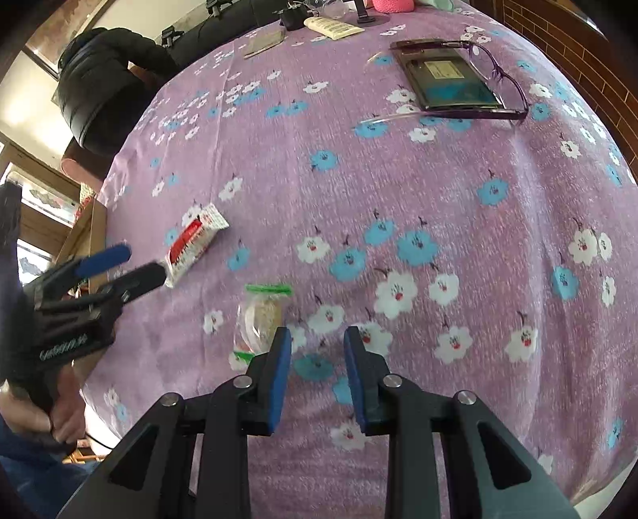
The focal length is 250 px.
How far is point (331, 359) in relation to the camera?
12.6 centimetres

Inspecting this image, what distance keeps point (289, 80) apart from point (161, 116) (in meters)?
0.352

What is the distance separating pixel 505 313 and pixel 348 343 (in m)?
0.082

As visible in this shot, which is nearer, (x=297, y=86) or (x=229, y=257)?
(x=229, y=257)

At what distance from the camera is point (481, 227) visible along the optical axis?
0.118 metres

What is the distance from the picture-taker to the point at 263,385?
0.073 m

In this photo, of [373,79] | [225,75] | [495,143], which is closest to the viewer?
[495,143]

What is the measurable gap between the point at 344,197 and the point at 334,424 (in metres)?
0.140

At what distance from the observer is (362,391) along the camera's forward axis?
0.224 ft

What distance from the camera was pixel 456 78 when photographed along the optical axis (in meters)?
0.153

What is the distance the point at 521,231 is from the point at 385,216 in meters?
0.085

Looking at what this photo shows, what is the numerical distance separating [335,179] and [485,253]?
0.110 metres

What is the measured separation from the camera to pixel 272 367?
8.2 cm

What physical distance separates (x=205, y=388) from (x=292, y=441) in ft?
0.241

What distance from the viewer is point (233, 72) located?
32.1 cm

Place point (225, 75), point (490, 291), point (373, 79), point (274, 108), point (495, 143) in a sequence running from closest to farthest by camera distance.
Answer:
point (490, 291) < point (495, 143) < point (373, 79) < point (274, 108) < point (225, 75)

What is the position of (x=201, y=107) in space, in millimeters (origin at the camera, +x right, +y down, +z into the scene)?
(-186, -244, 305)

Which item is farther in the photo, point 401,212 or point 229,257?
point 229,257

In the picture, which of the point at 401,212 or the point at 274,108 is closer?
the point at 401,212

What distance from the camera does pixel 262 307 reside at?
0.139 meters

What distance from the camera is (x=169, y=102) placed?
409 millimetres

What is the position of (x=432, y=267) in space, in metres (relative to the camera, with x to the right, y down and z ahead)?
(0.061, 0.004, 0.123)

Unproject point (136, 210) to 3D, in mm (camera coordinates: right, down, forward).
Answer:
(-255, -72, 272)
